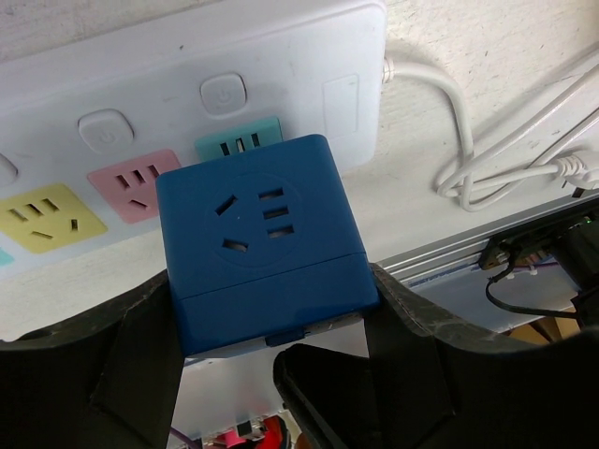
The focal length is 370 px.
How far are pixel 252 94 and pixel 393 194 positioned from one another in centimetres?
15.7

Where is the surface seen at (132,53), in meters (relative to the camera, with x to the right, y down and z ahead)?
(-0.053, -0.058, 0.121)

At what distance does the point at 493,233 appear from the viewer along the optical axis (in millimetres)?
376

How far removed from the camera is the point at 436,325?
8.2 centimetres

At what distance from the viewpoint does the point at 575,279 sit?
1.271 feet

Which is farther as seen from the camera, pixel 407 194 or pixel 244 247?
pixel 407 194

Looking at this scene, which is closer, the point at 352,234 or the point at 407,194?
the point at 352,234

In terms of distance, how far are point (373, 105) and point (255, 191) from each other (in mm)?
74

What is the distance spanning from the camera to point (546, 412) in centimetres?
4.5

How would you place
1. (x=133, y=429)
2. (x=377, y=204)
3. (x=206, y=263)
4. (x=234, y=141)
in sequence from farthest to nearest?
(x=377, y=204) → (x=234, y=141) → (x=206, y=263) → (x=133, y=429)

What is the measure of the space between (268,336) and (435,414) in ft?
0.162

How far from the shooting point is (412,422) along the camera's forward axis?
0.276 feet

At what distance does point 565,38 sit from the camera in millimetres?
195

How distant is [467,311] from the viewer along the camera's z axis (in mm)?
595

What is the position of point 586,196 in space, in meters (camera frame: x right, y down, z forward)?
(0.302, -0.032, 0.373)

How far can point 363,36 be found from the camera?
0.130 metres

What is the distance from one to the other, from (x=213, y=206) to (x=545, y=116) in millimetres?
221

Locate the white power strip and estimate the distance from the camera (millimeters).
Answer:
[356,56], 137 millimeters
